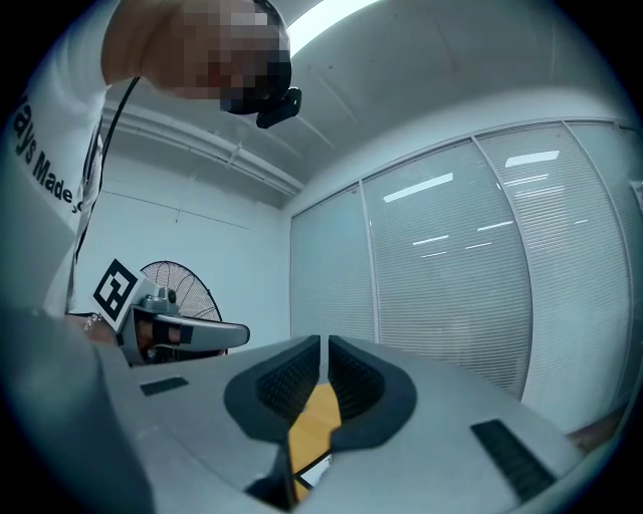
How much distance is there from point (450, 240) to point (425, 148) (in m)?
0.84

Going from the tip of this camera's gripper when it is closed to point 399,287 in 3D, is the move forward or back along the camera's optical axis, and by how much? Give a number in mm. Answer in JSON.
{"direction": "forward", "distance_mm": 943}

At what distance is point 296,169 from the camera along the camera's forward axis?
7.365 feet

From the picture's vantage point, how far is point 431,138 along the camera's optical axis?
96.4cm

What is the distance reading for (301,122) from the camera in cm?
178.7

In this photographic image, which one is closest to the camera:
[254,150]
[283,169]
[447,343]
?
[447,343]

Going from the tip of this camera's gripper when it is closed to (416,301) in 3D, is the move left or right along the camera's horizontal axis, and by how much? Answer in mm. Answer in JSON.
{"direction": "right", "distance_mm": 666}

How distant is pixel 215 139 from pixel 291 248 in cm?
155.8

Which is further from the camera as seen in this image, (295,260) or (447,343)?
(295,260)

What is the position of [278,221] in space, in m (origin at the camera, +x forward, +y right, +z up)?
(2.215, -0.666, 0.573)

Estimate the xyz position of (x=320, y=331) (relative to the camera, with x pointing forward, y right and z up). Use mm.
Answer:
(1446, -17, -735)

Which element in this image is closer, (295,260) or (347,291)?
(347,291)

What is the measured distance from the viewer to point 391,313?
1.05 metres

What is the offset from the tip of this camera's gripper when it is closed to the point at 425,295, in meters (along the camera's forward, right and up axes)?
(0.810, 0.716, -0.199)

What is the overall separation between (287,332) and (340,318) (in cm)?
83.4

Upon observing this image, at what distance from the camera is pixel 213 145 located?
119.3 cm

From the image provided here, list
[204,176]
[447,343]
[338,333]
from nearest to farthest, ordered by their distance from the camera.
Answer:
[447,343]
[338,333]
[204,176]

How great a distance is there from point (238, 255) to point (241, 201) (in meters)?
0.77

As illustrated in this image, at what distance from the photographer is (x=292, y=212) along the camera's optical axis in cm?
207.8

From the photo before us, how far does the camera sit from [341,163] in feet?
5.39

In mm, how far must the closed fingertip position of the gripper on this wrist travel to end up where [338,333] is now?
1377

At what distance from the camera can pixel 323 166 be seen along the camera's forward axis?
1.85 m

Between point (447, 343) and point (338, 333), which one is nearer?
point (447, 343)

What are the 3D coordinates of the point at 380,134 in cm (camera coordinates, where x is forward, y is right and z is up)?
(132.9, 63.2, 137.7)

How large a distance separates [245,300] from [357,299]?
1.23 metres

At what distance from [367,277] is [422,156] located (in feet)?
3.85

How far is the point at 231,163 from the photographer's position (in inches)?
55.66
